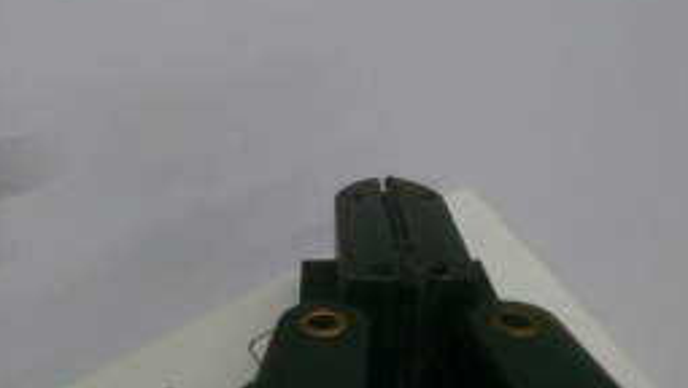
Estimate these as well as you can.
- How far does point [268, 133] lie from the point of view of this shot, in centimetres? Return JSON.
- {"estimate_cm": 17}
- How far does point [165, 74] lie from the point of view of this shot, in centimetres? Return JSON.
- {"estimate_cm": 17}
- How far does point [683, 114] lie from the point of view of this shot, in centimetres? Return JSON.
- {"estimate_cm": 21}
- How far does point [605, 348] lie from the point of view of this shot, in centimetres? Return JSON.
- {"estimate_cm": 12}
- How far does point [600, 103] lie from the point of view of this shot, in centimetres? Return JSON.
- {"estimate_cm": 20}
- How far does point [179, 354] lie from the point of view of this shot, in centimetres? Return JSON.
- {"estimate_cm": 10}
